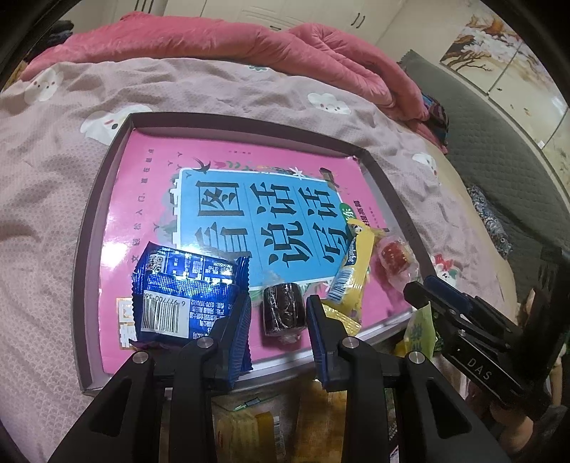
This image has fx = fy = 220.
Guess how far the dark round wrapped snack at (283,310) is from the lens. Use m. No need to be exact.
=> Maybe 0.12 m.
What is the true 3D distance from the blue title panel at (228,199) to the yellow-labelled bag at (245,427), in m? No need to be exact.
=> Around 0.16 m, point to point.
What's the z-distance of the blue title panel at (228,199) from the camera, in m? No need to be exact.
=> 0.18 m.
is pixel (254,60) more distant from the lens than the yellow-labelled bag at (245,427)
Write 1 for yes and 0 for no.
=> 1
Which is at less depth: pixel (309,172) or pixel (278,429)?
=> Pixel (278,429).
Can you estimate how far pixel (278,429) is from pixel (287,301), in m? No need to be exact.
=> 0.08 m
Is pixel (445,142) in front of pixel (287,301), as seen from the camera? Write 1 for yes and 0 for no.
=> 0
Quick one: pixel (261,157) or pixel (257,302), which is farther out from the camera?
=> That would be pixel (261,157).
